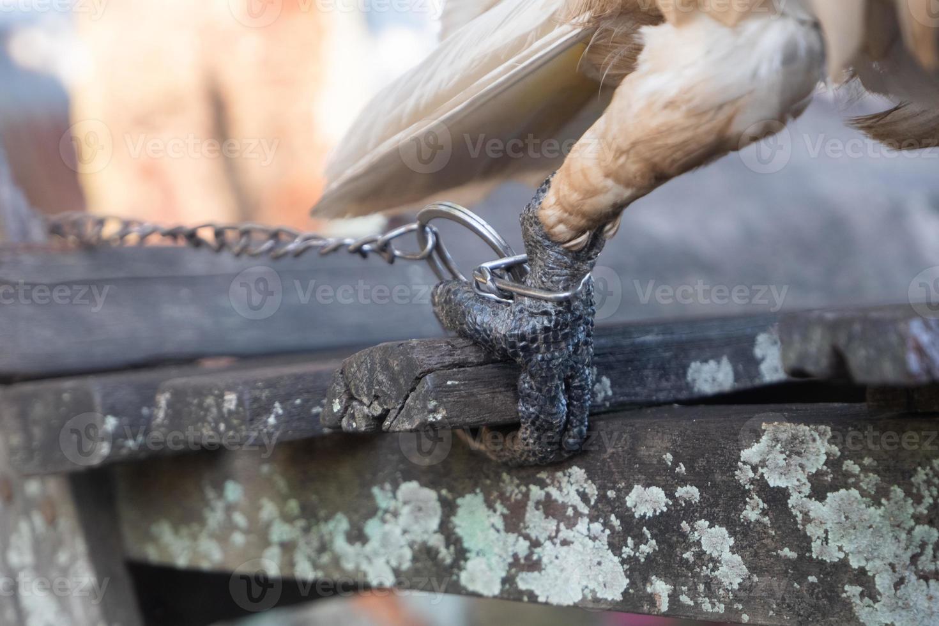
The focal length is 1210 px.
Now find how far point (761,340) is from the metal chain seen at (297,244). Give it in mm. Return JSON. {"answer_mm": 123}
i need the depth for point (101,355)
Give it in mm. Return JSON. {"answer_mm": 356}
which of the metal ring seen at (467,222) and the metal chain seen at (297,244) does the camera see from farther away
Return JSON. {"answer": "metal chain"}
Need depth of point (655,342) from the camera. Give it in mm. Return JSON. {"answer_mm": 281}
